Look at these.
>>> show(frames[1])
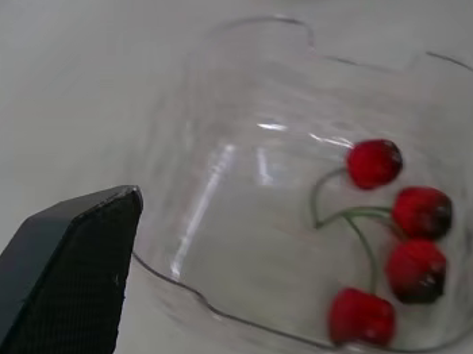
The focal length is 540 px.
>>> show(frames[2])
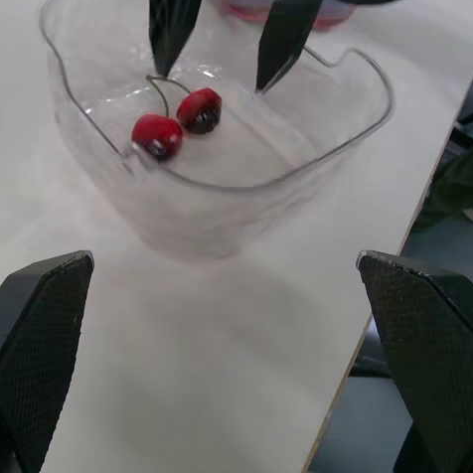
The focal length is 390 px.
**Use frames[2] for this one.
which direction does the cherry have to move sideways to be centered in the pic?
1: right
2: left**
1

